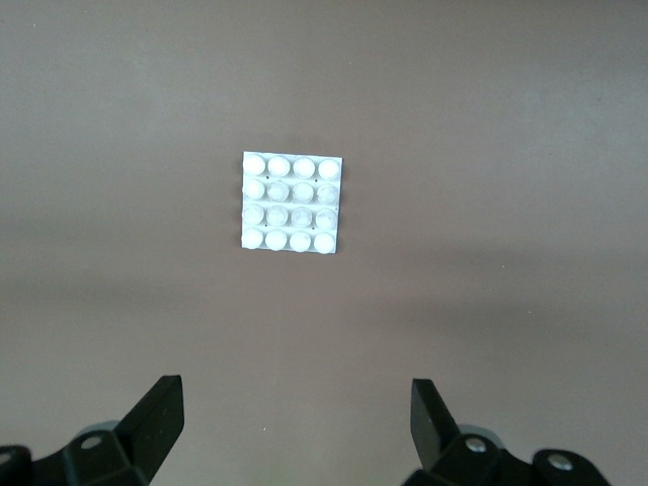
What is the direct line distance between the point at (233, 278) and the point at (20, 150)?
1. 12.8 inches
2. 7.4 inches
1. 12.8 inches

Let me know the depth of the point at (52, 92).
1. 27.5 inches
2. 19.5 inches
2. 19.5 inches

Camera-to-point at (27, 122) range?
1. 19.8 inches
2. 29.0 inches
1. 19.8 inches

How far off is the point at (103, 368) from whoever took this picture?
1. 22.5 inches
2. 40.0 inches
1. 22.5 inches

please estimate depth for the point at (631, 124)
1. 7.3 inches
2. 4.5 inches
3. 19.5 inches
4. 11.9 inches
3. 19.5 inches

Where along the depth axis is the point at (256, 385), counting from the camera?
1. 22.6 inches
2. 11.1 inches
1. 22.6 inches

